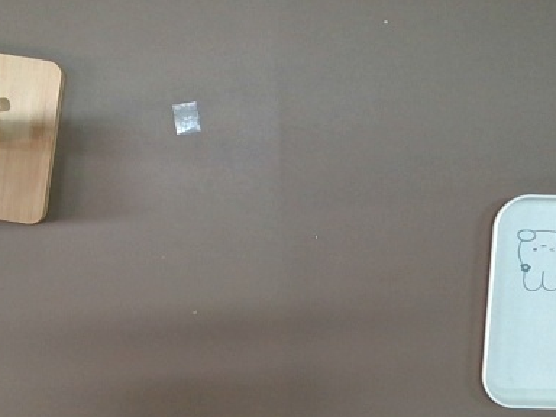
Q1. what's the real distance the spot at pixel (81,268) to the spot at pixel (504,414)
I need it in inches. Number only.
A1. 18.3

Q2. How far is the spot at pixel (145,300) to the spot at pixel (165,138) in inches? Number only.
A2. 6.5

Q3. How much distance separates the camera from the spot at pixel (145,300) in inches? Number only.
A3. 21.8

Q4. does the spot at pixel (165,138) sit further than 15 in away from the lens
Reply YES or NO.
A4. YES

